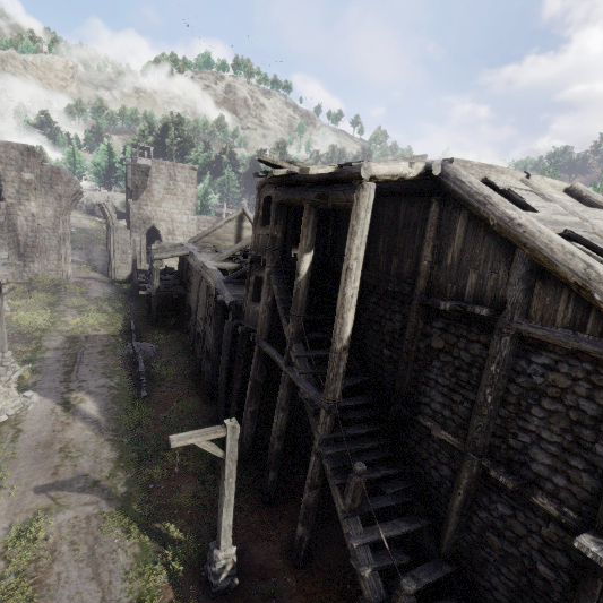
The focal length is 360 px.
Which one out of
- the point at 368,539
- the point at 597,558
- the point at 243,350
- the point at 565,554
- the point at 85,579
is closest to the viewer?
the point at 597,558

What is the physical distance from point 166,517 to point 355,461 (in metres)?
6.53

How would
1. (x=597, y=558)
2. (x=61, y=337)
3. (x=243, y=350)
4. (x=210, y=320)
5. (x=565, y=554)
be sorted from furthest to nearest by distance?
(x=61, y=337) → (x=210, y=320) → (x=243, y=350) → (x=565, y=554) → (x=597, y=558)

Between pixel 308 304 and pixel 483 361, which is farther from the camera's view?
pixel 308 304

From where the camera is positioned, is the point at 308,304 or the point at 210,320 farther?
the point at 210,320

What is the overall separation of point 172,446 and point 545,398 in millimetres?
7293

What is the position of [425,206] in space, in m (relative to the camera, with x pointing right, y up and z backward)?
(3.06, 2.32, -9.26)

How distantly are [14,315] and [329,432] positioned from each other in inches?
921

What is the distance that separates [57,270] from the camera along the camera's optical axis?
31.4 metres

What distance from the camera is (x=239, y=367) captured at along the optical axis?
15239mm

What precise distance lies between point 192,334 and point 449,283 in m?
16.8

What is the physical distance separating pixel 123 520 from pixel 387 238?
1132 centimetres

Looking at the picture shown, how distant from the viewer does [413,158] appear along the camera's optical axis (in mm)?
9755

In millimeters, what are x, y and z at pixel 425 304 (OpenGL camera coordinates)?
(3029, -111, -9000)

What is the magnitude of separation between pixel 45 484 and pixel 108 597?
16.0 ft

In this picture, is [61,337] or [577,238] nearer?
[577,238]

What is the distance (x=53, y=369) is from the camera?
704 inches

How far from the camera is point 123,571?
29.1 feet

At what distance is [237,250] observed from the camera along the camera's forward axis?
70.6ft

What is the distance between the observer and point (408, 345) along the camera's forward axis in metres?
9.40

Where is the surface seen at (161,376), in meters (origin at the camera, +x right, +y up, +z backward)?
(-7.50, -4.01, -18.80)

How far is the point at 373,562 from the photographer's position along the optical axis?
746 centimetres

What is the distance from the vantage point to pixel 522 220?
23.4ft
